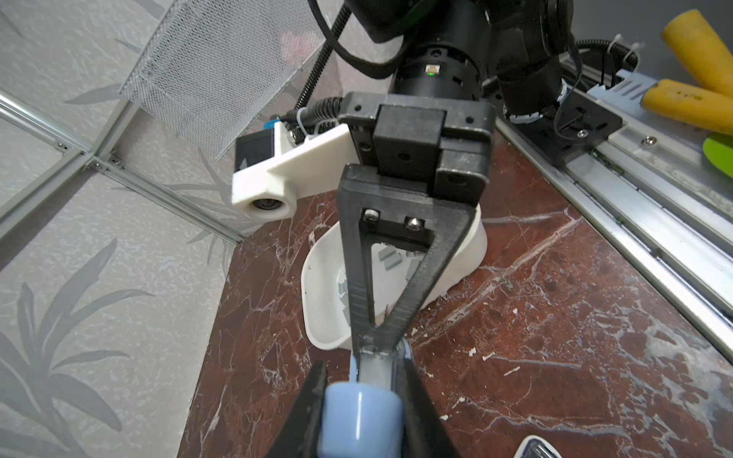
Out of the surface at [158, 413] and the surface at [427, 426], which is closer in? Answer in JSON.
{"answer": "surface at [427, 426]"}
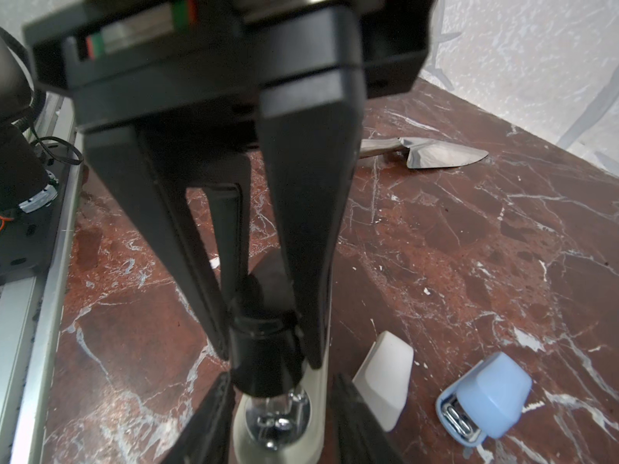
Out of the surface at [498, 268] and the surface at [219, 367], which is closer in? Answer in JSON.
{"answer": "surface at [219, 367]"}
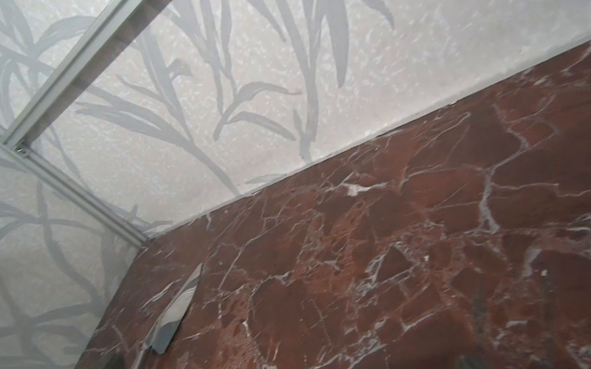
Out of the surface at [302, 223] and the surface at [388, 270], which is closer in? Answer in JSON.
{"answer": "surface at [388, 270]"}
